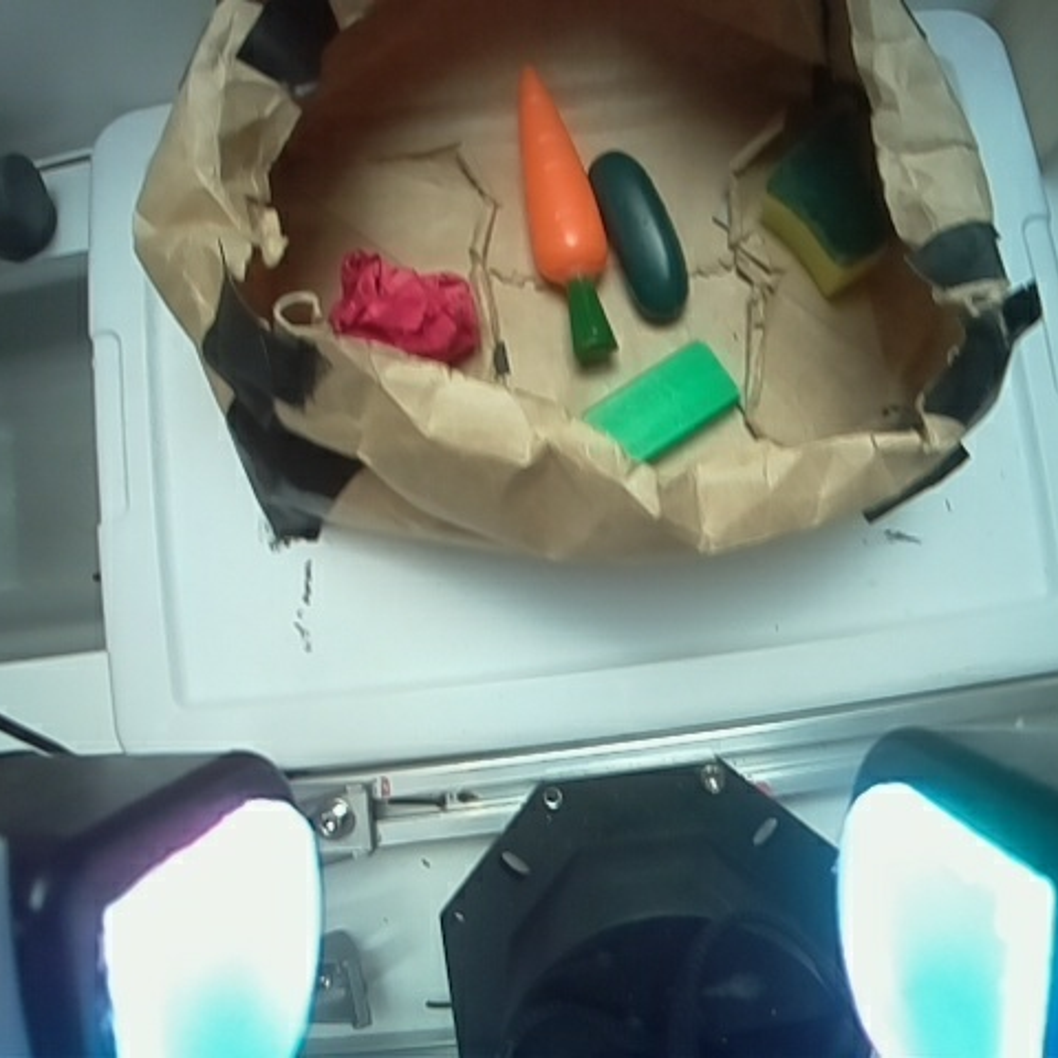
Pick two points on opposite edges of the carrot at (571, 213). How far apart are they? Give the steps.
Real size ≈ 2.6 cm
Opposite edges: (530, 219), (595, 210)
Size in the image = √((595 - 530)² + (219 - 210)²) = 66 px
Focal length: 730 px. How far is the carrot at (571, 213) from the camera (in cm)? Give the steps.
Distance = focal length × real size / size in the image = 730 × 2.6 / 66 = 28.8 cm
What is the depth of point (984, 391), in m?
0.168
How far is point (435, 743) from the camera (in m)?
0.269
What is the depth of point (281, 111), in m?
0.213
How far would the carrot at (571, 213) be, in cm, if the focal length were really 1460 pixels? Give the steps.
Distance = focal length × real size / size in the image = 1460 × 2.6 / 66 = 57.5 cm
